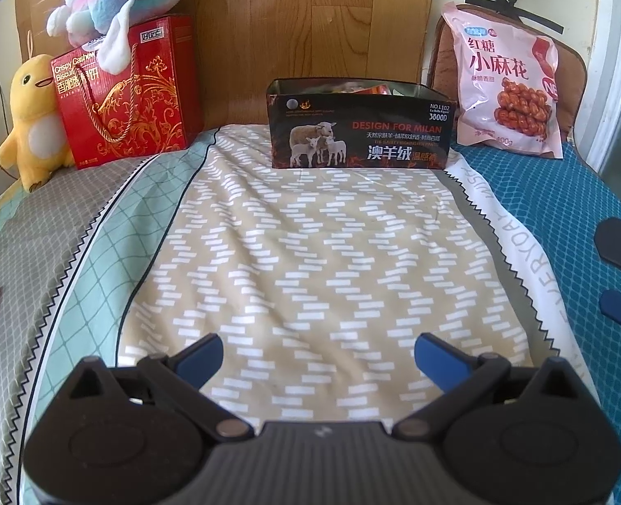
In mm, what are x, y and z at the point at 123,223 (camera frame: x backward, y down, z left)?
(-238, -27, 169)

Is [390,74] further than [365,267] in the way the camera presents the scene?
Yes

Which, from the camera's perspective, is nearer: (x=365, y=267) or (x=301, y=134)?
(x=365, y=267)

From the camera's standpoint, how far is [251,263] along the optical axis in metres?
0.213

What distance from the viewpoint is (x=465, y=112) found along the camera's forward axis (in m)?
0.367

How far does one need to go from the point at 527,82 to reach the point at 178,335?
20.33 inches

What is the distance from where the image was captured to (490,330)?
16.9 centimetres

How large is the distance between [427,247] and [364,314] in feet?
0.267

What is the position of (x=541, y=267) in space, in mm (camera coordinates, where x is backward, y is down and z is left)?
(-193, 10, -184)

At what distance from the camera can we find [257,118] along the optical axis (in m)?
0.460

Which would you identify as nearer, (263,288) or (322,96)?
(263,288)

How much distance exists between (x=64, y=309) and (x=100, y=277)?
43 millimetres

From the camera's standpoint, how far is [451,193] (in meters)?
0.274

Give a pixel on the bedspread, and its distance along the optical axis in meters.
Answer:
[315,250], 0.225 meters

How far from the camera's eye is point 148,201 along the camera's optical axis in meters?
0.271

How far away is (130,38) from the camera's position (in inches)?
10.41

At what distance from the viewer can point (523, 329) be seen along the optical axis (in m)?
0.166

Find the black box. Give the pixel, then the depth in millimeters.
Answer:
[360,124], 288 millimeters

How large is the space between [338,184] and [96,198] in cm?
27.0
